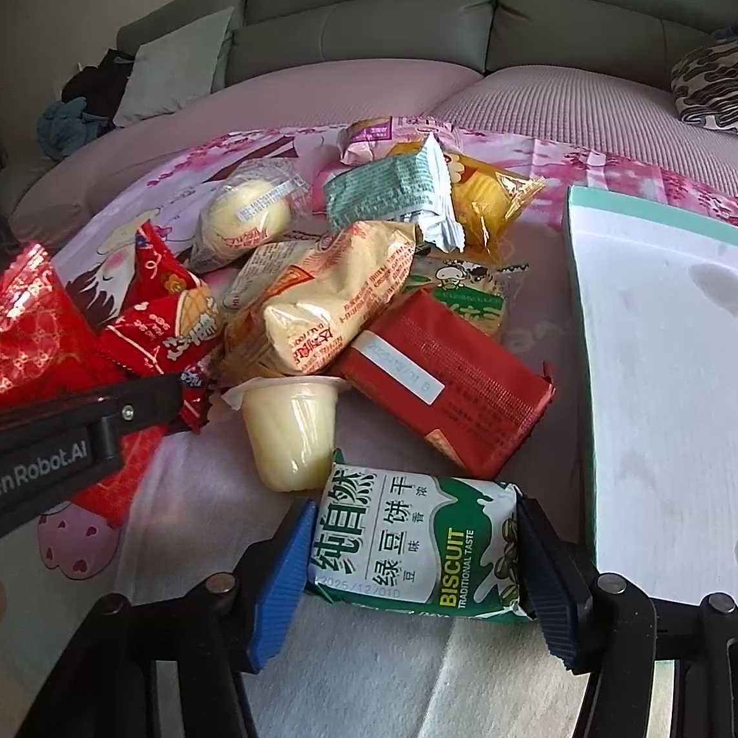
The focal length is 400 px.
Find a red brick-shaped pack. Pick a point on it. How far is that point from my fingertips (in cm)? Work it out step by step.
Where the fingertips would meet: at (413, 511), depth: about 12.9 cm
Red brick-shaped pack: at (456, 384), depth: about 13.0 cm
Forward = object depth - fingertip depth = 13.0 - 12.9 = 0.1 cm
Right of the fingertips: about 1.4 cm
Down from the fingertips: about -4.2 cm
Total distance = sqrt(forward^2 + right^2 + down^2) = sqrt(0.1^2 + 1.4^2 + (-4.2)^2) = 4.4 cm
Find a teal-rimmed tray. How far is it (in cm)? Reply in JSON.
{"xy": [722, 409], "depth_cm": 14.2}
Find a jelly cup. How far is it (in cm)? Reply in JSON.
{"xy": [289, 429], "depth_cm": 13.1}
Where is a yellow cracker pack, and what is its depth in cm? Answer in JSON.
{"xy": [337, 300], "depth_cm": 13.6}
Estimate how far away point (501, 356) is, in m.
0.128
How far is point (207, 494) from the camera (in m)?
0.146
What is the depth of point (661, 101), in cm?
38.6
